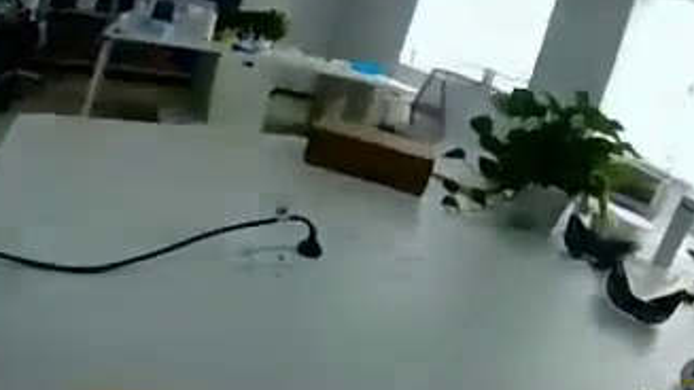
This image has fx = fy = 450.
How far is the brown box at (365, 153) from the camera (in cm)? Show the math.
Physical size ≈ 29.2 cm
Edge pixels: (310, 138), (431, 171)
Size in the image = √((431 − 310)² + (171 − 138)²) = 125 px
Depth = focal length × physical size ÷ size in the image = 450 × 29.2 ÷ 125 = 105.1 cm
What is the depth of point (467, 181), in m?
1.043
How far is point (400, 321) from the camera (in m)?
0.565
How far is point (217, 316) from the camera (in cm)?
45.3
